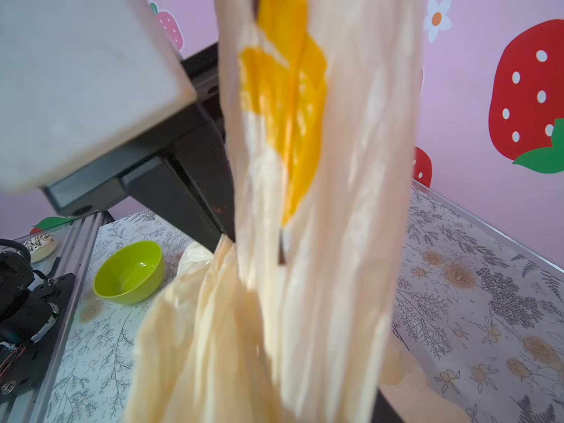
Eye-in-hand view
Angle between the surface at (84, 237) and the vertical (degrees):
90°
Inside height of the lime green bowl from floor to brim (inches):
1.6 inches
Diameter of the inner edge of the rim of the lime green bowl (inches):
4.2 inches
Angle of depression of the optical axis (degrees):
40°
